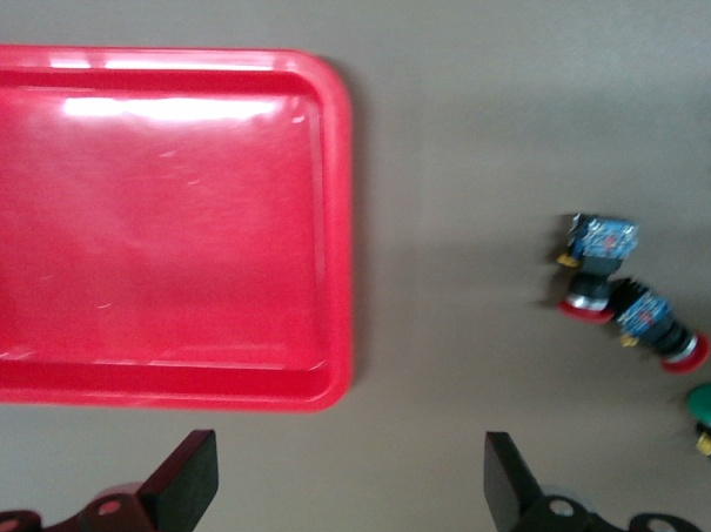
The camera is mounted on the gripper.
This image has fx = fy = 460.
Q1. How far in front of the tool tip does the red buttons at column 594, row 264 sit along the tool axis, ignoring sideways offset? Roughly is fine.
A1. Around 16 centimeters forward.

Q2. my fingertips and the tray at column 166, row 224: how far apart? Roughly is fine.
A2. Estimated at 26 centimeters.

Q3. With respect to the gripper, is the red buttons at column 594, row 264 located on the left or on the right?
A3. Right!

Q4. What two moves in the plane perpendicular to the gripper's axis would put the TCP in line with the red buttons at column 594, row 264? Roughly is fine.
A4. Move the gripper 16 centimeters right and 6 centimeters up.

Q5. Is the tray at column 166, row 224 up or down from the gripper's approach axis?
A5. For pointing at the tray at column 166, row 224, the required vertical shift in gripper coordinates is up.

